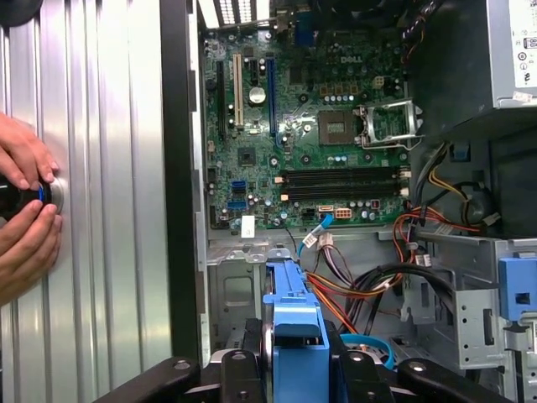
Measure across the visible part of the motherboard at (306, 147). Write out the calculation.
Real span ≈ 22.9 cm
Edge pixels: (304, 33), (308, 224)
Apparent span = √((308 - 304)² + (224 - 33)²) = 191 px
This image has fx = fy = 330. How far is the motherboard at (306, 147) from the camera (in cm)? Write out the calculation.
Depth = focal length · real span / apparent span = 330 · 22.9 / 191 = 39.6 cm
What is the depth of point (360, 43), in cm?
40.4
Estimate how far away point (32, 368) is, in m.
0.41
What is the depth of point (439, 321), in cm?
34.9
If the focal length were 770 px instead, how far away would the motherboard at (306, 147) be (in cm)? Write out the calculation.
Depth = focal length · real span / apparent span = 770 · 22.9 / 191 = 92.3 cm
